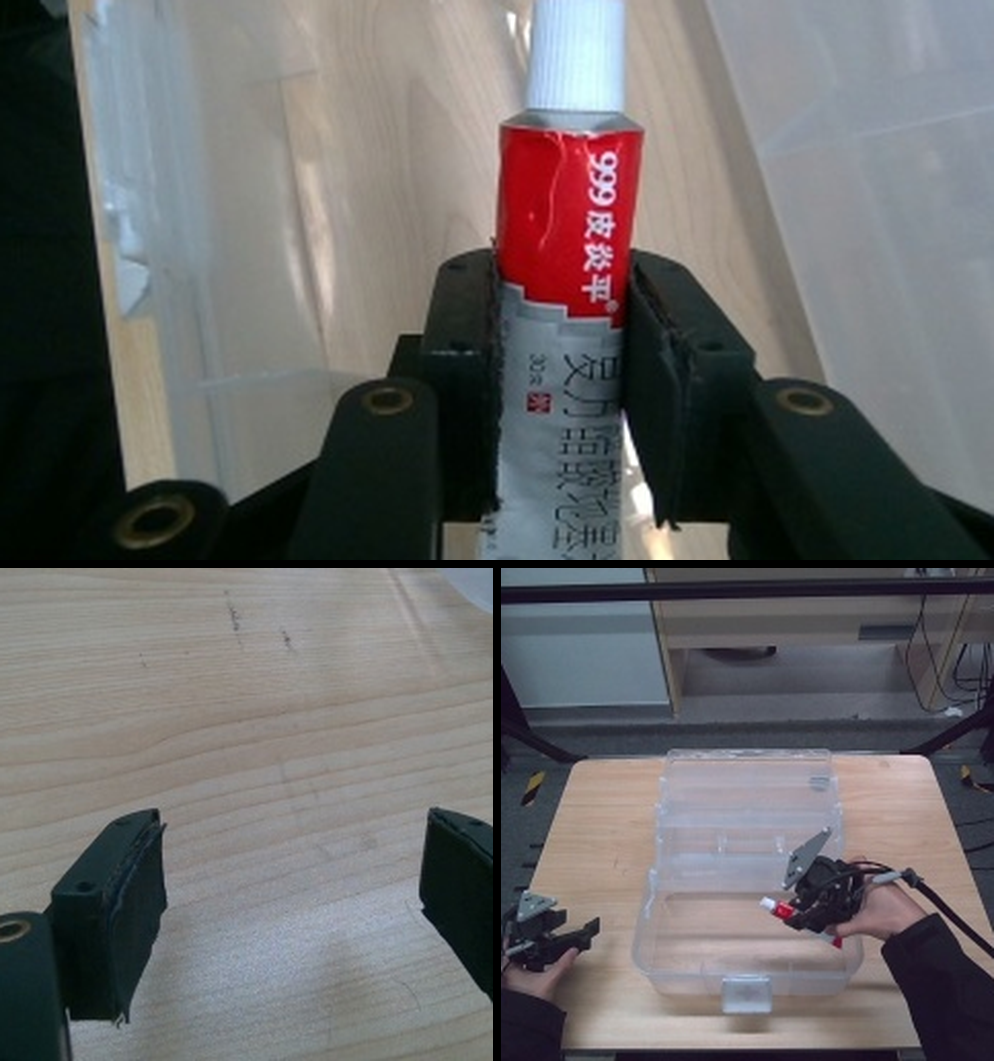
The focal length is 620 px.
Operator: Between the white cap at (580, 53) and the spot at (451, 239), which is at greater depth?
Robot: The spot at (451, 239).
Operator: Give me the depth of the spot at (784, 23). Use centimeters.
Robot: 25.2 cm.
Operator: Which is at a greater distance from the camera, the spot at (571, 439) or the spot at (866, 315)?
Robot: The spot at (866, 315).
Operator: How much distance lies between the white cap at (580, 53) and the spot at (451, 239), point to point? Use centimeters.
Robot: 14.7 cm.
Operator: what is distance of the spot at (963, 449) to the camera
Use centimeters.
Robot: 22.4 cm.
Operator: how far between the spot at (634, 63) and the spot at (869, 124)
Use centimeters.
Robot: 9.7 cm.
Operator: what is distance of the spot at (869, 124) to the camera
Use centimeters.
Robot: 24.5 cm.
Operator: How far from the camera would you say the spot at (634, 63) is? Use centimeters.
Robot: 24.7 cm.
